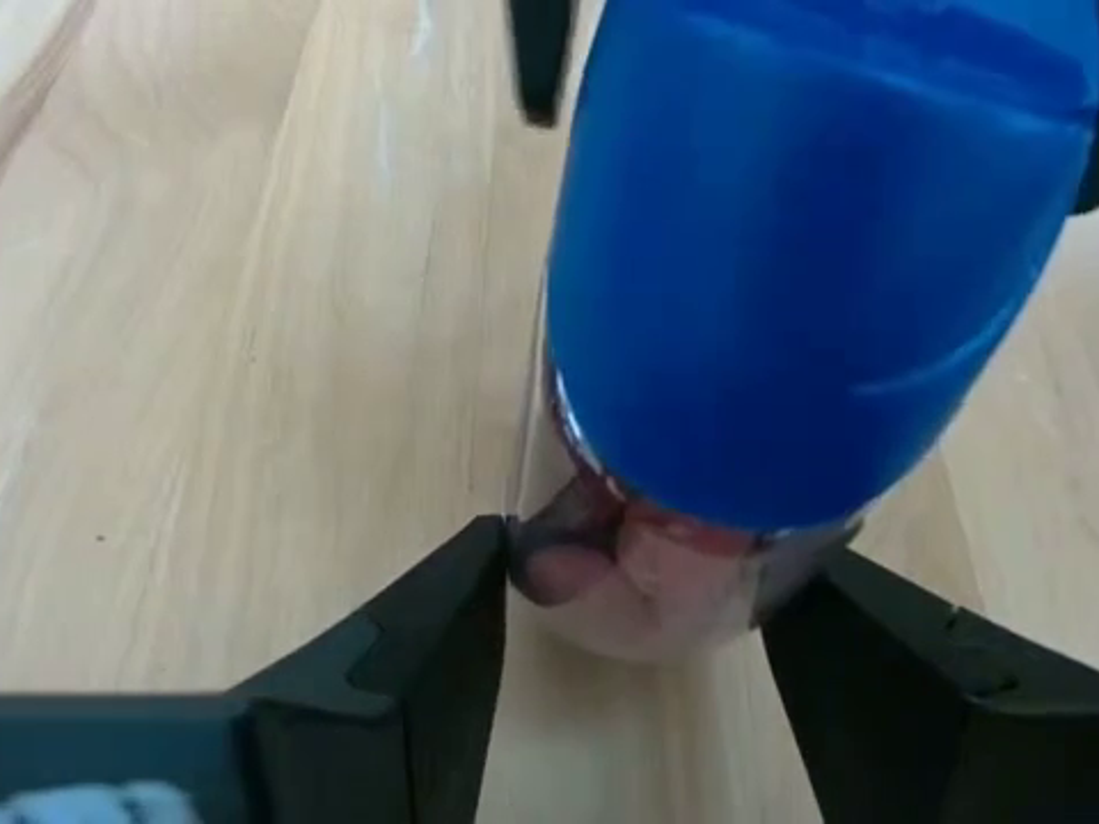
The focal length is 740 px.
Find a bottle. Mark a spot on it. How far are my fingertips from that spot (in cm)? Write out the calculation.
Where the fingertips would meet: pixel (626, 542), depth ≈ 10.9 cm
Bottle: pixel (829, 149), depth ≈ 4.9 cm
Ahead = object depth − fingertip depth = 4.9 − 10.9 = -6.0 cm
Right of the fingertips ≈ 0.8 cm
Down from the fingertips ≈ -3.6 cm
Total distance = √(ahead² + right² + down²) = √((-6.0)² + 0.8² + (-3.6)²) = 7.0 cm
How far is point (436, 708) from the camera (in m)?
0.07
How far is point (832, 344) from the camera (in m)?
0.06
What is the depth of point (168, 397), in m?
0.12
